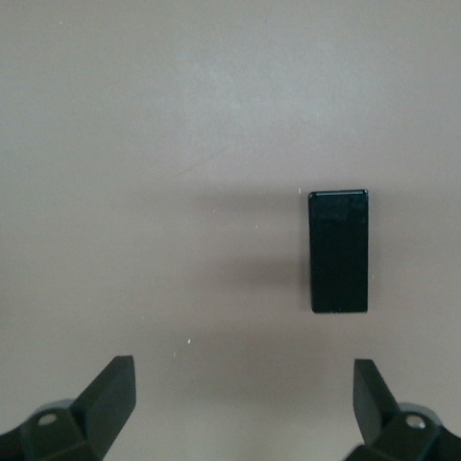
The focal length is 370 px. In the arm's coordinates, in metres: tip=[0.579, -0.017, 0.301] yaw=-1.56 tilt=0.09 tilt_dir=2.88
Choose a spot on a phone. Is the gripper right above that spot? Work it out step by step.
Phone: pixel (337, 211)
Going straight down, the gripper lands at: (267, 229)
Gap right in the image ≈ 0.085 m
Gap up in the image ≈ 0.024 m
Image right, in the arm's axes = (cos(yaw), sin(yaw)) = (cos(-1.56), sin(-1.56)) = (0.011, -1.000)
Image up, in the arm's axes = (-sin(yaw), cos(yaw)) = (1.000, 0.011)
Move = gap right × image right + gap up × image up = 0.085 × (0.011, -1.000) + 0.024 × (1.000, 0.011) = (0.025, -0.085) m
Target = tip + move = (0.579, -0.017) + (0.025, -0.085) = (0.604, -0.102) m
Length of the move = √(0.025² + (-0.085)²) = 0.089 m
Lined up (within 0.02 m)? 0.089 ≥ 0.02, so no
